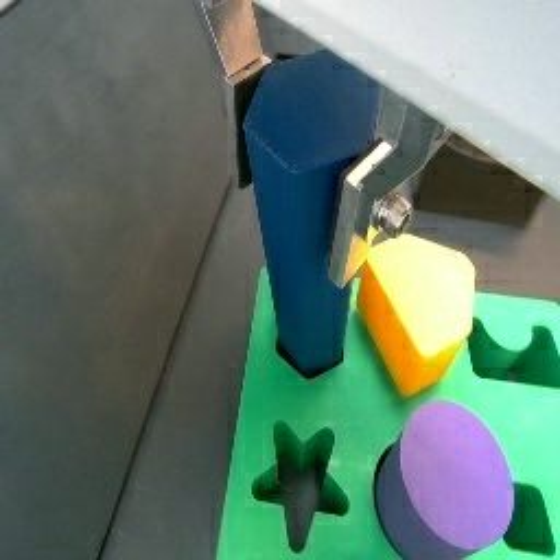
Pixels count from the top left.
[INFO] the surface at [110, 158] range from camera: 29 centimetres
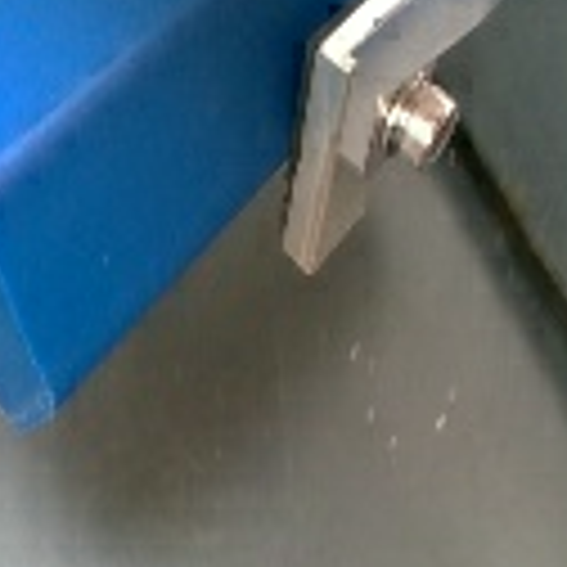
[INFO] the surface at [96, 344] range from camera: 12 centimetres
